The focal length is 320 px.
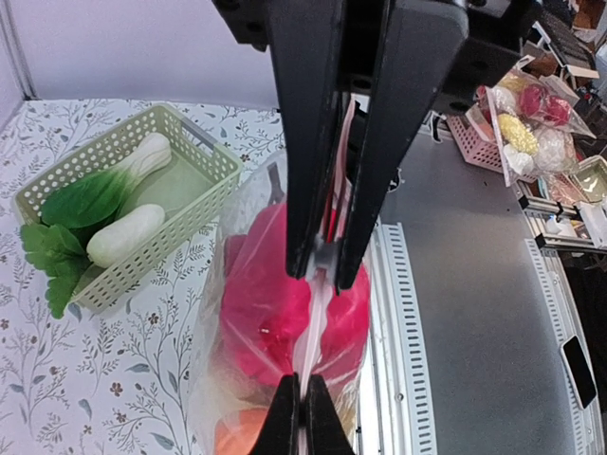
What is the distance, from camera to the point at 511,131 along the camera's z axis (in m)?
0.569

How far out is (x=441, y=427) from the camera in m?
0.358

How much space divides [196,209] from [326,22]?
0.368m

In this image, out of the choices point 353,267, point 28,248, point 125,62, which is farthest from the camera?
point 125,62

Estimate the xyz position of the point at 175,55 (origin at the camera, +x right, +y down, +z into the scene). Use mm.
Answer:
(-259, -348, 576)

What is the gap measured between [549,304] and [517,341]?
0.493 ft

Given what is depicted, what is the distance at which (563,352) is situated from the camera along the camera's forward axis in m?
0.451

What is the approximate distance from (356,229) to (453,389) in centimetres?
44.6

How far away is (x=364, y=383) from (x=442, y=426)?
13.8cm

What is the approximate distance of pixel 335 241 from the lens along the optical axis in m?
0.098

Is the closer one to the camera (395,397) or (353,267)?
(353,267)

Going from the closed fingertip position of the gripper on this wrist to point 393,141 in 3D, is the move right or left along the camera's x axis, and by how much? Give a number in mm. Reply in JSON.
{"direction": "right", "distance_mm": 21}

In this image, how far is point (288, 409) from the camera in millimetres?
72

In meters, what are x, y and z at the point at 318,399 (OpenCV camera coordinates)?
(0.005, 0.046, 0.076)

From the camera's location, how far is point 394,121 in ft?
0.230

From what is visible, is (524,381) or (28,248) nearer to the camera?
(28,248)

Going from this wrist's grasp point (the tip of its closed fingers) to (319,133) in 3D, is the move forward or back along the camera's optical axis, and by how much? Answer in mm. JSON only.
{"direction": "back", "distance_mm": 19}

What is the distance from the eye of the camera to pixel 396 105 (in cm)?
6.9

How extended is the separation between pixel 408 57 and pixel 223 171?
1.394 feet

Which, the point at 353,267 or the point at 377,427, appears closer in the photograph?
the point at 353,267

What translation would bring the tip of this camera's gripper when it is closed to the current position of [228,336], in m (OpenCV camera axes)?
(-0.029, -0.006, 0.029)

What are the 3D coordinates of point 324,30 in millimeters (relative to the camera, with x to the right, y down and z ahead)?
(6, -45, 66)

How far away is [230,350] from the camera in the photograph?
0.123 meters

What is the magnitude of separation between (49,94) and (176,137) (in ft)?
1.541

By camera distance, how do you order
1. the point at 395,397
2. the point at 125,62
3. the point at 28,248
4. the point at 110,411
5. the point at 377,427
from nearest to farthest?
the point at 28,248, the point at 110,411, the point at 377,427, the point at 395,397, the point at 125,62

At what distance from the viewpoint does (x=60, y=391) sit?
0.287 m

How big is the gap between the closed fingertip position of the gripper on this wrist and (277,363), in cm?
2.0
